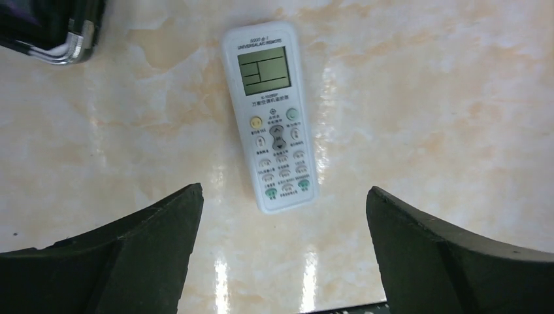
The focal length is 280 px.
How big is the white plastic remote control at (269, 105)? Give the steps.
Physical size: about 12.8 cm
Edges: (255, 24), (288, 208)
Size in the image = sqrt((288 - 255)^2 + (208 - 24)^2) = 187 px
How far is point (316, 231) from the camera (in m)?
0.254
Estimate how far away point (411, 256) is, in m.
0.095
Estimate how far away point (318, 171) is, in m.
0.235
